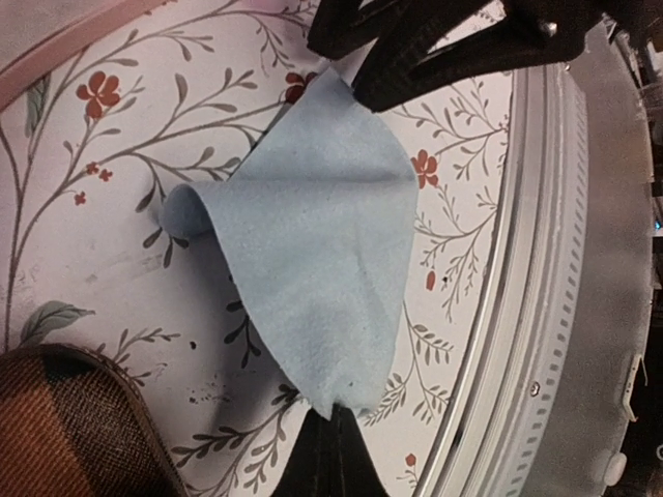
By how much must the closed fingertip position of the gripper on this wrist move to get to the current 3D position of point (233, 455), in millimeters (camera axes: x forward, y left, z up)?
(12, 33, -22)

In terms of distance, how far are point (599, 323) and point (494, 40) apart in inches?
11.86

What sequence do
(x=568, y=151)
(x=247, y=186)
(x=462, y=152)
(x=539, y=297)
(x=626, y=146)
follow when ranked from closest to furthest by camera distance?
(x=247, y=186)
(x=462, y=152)
(x=539, y=297)
(x=568, y=151)
(x=626, y=146)

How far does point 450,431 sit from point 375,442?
1.93 inches

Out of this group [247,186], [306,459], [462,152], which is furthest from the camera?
[462,152]

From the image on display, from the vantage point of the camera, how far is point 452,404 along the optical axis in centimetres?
15.7

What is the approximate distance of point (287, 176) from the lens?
11.5 cm

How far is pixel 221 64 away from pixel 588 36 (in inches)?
19.14

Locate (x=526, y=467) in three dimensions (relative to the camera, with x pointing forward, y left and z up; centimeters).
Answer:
(19.7, -14.7, -16.6)

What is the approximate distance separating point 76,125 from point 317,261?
8.5cm

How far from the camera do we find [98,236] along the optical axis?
8.9 centimetres

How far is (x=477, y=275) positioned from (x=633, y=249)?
373 millimetres

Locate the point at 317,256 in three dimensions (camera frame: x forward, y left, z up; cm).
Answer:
(9.4, 0.3, -0.3)

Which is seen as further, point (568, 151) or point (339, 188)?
point (568, 151)

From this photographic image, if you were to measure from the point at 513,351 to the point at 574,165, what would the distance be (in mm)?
166

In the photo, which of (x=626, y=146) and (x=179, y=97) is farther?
(x=626, y=146)

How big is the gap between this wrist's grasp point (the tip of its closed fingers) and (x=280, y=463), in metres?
0.040

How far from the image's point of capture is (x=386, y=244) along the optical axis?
0.113m

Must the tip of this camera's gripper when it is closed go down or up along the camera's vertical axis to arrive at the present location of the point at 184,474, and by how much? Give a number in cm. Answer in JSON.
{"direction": "down", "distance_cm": 2.7}

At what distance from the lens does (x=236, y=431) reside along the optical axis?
10.6cm

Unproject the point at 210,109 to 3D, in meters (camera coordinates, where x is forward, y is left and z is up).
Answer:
(0.106, 0.039, 0.044)

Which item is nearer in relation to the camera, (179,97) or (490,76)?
(179,97)

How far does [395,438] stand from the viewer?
0.457 feet

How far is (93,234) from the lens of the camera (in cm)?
8.8

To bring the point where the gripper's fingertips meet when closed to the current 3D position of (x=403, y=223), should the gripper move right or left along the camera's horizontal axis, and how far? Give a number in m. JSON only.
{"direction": "right", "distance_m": 0.025}

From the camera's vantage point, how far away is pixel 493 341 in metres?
0.173

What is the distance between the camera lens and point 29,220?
0.256 ft
